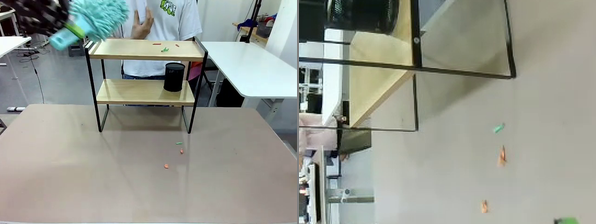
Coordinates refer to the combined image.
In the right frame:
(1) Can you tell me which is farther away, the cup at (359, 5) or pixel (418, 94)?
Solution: pixel (418, 94)
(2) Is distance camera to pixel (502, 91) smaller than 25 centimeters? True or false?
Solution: false
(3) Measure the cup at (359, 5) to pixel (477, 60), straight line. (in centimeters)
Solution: 22.6 centimeters
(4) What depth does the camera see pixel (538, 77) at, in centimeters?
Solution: 52.6 centimeters
